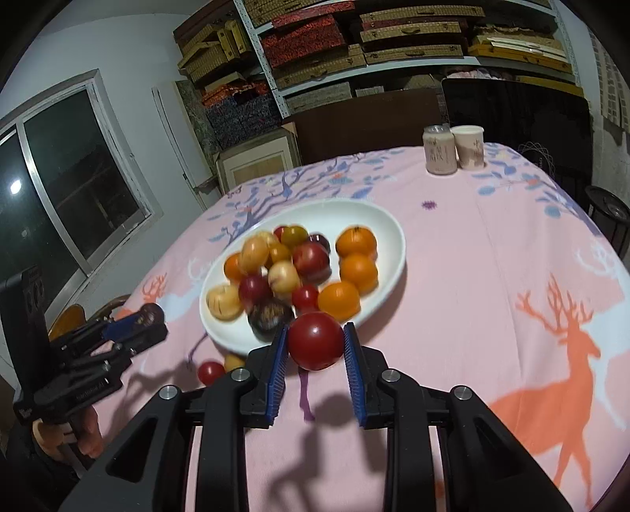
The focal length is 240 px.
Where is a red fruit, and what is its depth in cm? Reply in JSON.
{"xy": [315, 340], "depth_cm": 10.6}
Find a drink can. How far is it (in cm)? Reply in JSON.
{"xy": [438, 151], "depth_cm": 37.4}
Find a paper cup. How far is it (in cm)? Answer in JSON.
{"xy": [468, 148], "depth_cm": 35.5}
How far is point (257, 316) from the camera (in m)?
0.23
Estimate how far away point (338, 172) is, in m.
0.55
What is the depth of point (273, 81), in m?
1.10
